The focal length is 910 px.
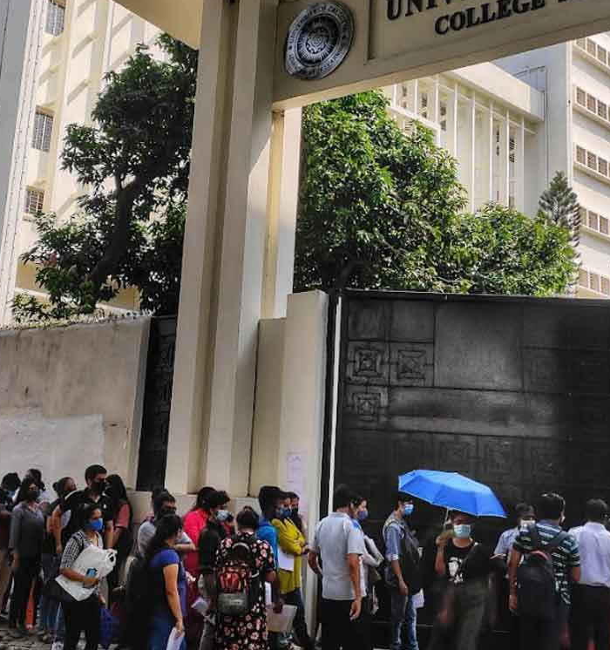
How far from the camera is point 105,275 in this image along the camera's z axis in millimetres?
15532

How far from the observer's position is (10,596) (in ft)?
30.9

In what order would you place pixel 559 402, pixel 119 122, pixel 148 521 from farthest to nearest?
pixel 119 122 > pixel 559 402 > pixel 148 521

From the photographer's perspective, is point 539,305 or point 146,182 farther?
point 146,182

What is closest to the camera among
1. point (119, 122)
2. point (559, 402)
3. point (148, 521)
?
point (148, 521)

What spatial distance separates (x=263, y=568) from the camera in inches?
258

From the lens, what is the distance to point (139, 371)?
33.5 feet

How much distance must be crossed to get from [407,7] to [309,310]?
10.2 ft

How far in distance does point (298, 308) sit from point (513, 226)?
46.5 feet

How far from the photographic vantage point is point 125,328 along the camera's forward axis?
10494mm

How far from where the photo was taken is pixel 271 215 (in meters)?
9.74

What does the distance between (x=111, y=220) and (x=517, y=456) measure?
9812 mm

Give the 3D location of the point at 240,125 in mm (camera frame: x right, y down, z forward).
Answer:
(-669, -2050, 9348)

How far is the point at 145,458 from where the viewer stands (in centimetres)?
1010

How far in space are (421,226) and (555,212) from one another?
23009mm

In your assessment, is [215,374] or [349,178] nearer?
[215,374]

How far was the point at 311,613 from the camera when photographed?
8409mm

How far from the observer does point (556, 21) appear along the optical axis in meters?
7.97

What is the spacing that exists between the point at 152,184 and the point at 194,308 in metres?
7.35

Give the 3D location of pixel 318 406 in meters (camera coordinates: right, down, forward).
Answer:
(0.13, 0.78, 8.64)

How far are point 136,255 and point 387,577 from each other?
359 inches

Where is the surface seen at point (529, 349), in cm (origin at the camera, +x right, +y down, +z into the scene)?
(218, 24, 883)

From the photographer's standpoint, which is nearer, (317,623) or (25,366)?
(317,623)
